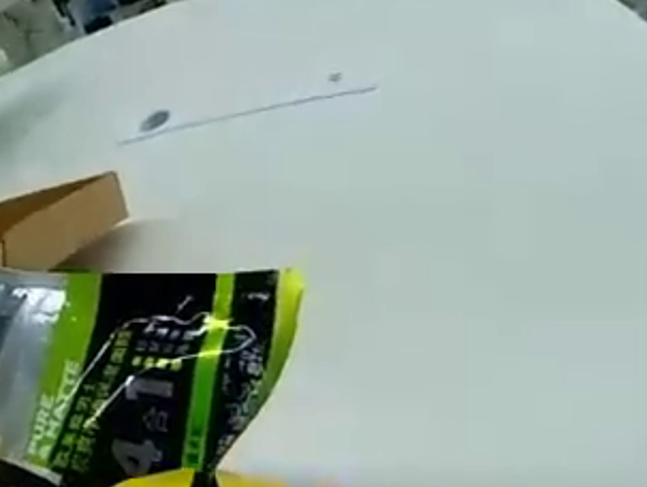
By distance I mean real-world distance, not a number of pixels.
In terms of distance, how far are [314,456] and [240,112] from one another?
355 mm

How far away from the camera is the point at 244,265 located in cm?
30.6

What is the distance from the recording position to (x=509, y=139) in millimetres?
342

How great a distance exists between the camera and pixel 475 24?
498 millimetres

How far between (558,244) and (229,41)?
539 millimetres

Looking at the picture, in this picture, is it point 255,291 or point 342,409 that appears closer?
point 255,291

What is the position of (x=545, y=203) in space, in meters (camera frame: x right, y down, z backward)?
(0.159, -0.028, -0.291)

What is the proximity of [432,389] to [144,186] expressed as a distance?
1.029 ft

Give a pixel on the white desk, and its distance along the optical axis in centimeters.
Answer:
[524,223], 28.4 centimeters

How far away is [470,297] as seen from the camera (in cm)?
25.6

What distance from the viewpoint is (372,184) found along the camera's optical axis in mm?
336

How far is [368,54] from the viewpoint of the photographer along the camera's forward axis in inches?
19.21

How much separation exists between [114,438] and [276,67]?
47.8cm

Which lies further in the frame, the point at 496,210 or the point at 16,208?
the point at 16,208

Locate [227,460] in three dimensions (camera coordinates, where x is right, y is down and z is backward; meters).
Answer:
(-0.045, 0.114, -0.214)

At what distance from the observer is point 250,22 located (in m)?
0.657

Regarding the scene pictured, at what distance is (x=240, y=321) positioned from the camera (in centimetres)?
12.3

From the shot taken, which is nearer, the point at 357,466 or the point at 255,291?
the point at 255,291
